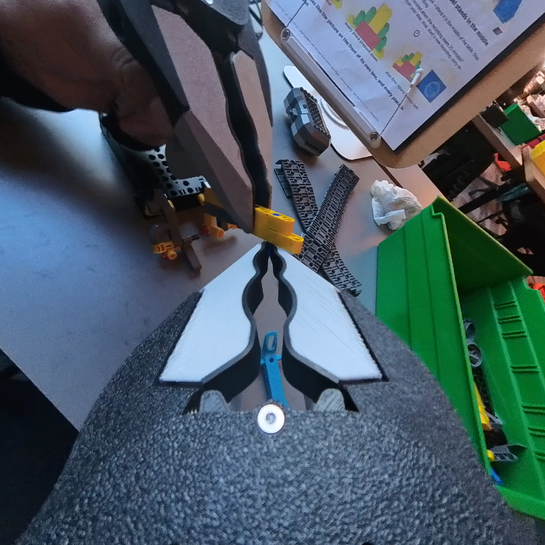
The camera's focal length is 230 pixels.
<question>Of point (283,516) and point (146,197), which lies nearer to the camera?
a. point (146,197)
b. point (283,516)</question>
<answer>b.</answer>
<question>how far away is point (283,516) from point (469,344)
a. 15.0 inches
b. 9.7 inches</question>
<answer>a.</answer>
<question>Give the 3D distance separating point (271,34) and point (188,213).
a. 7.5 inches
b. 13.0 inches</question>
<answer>b.</answer>
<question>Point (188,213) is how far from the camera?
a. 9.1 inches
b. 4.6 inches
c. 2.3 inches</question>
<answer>a.</answer>
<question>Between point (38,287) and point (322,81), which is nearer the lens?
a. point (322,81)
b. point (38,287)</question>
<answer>b.</answer>
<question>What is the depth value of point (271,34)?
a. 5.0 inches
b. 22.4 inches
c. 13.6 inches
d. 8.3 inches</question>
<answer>c.</answer>
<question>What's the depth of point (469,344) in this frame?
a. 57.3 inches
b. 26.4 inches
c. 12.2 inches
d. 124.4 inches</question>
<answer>c.</answer>
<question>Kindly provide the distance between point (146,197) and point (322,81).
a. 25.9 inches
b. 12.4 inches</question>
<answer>b.</answer>
